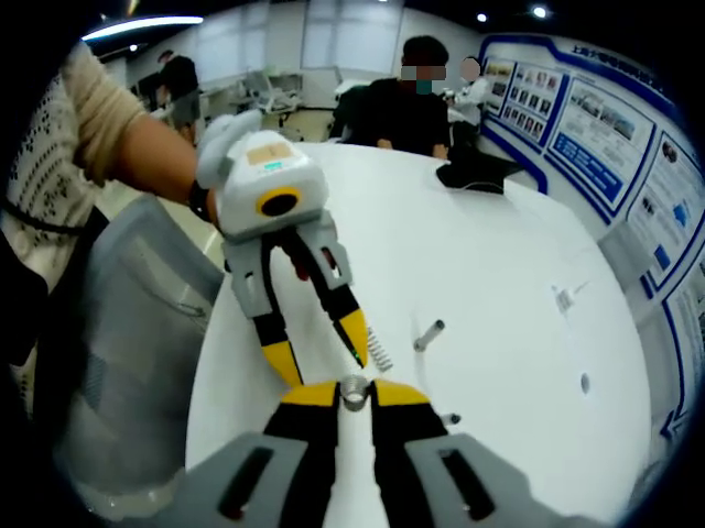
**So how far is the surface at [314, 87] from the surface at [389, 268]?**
From the surface at [314, 87] to the surface at [389, 268] it is 4.491 m.

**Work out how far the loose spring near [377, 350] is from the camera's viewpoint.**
The loose spring near [377, 350] appears at a camera distance of 0.244 m.

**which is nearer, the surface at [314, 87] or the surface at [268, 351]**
Of the two, the surface at [314, 87] and the surface at [268, 351], the one nearest the camera is the surface at [268, 351].

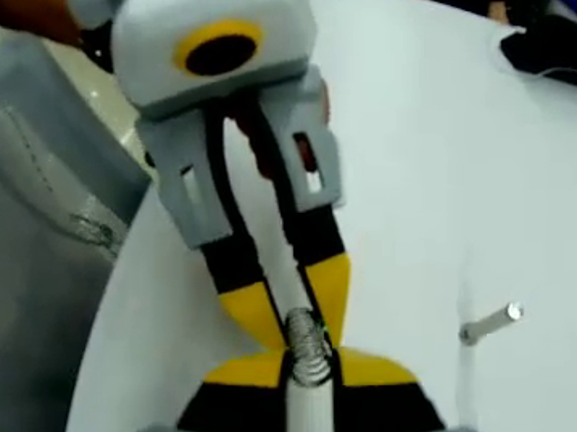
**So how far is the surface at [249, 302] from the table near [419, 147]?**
From the surface at [249, 302] to the table near [419, 147] it is 0.226 m.

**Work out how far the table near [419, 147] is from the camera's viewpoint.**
The table near [419, 147] appears at a camera distance of 0.291 m.

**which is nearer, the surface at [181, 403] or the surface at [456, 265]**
Of the two, the surface at [181, 403] and the surface at [456, 265], the one nearest the camera is the surface at [181, 403].

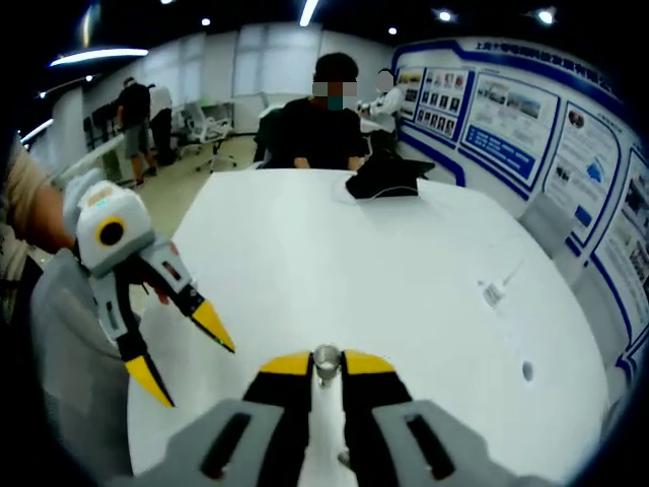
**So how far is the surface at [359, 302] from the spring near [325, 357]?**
From the surface at [359, 302] to the spring near [325, 357] it is 0.178 m.

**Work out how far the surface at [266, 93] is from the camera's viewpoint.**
The surface at [266, 93] appears at a camera distance of 3.169 m.

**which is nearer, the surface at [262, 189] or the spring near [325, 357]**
Of the two, the surface at [262, 189] and the spring near [325, 357], the one nearest the camera is the spring near [325, 357].

